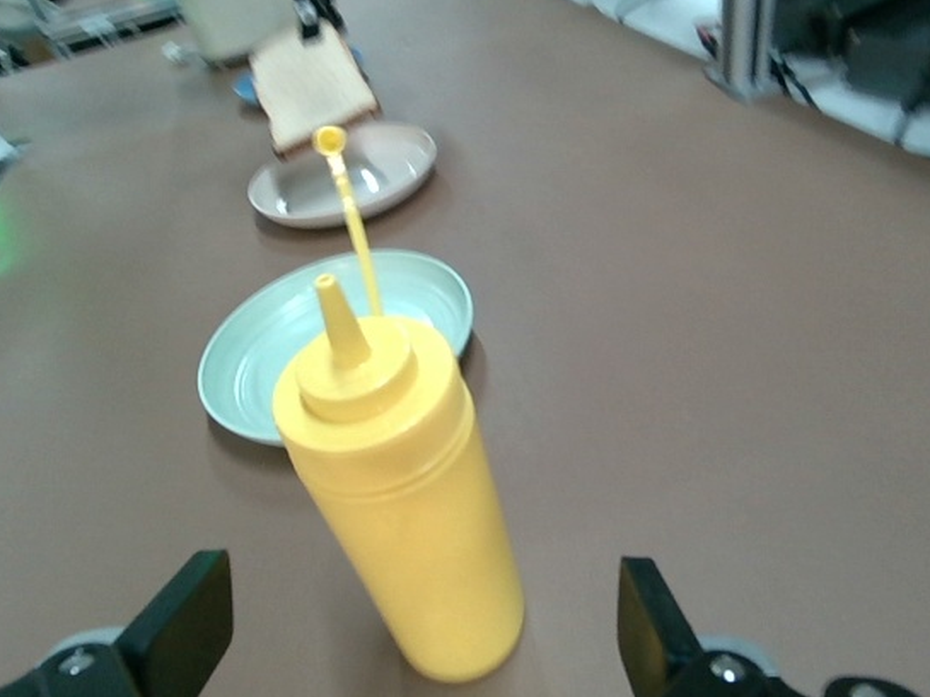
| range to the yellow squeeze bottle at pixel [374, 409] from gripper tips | 4.9 cm |
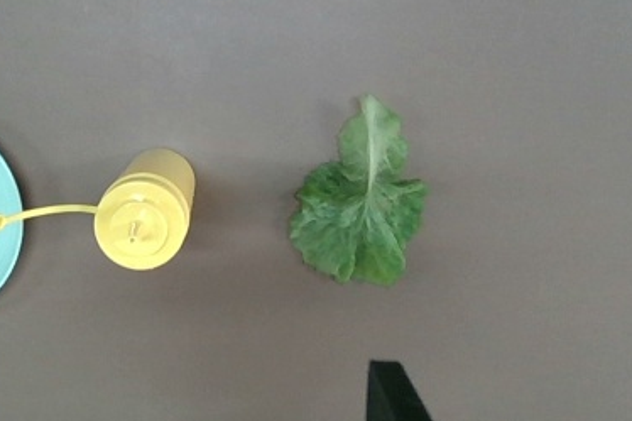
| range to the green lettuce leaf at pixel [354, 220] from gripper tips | 44.3 cm |
